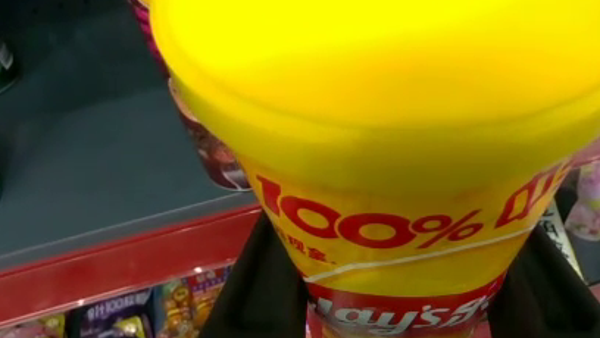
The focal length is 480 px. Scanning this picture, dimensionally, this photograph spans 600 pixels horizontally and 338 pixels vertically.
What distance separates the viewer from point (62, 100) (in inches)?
17.17

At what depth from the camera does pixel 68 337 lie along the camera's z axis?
73.3cm

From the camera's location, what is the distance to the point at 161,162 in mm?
368

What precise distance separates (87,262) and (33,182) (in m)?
0.089

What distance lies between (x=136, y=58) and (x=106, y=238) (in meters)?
0.201

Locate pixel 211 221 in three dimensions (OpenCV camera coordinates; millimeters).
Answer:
(-58, 36, 325)

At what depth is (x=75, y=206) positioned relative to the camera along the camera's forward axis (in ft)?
1.149

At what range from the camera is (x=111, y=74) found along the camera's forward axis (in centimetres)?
45.1

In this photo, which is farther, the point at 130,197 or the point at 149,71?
the point at 149,71

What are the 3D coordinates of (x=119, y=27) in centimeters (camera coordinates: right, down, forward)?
(-17.4, -13.7, 50.2)

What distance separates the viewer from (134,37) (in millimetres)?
484

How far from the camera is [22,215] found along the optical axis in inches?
13.87

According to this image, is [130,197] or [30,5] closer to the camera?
[130,197]

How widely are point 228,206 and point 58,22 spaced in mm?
326

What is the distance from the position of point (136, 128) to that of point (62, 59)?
13.8 centimetres

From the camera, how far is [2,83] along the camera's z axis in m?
0.453

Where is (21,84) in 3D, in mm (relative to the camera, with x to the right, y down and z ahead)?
(-245, -73, 460)

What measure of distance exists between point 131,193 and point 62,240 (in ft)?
0.171

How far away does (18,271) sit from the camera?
0.325 metres

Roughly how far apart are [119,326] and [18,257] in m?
0.436

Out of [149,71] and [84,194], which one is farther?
[149,71]
